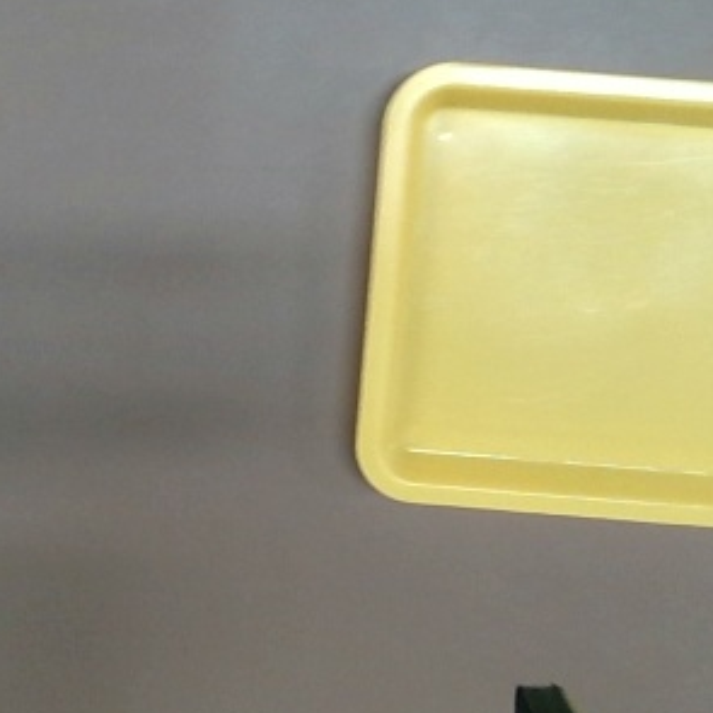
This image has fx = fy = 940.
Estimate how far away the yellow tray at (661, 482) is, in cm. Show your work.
Actual span ≈ 26.3 cm
Edges: (647, 520), (684, 81)
Span in pixels = √((684 - 647)² + (520 - 81)²) = 441 px
Distance = focal length × actual span / span in pixels = 940 × 26.3 / 441 = 56.1 cm
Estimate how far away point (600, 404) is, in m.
0.592
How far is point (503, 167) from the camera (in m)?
0.560
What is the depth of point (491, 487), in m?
0.585
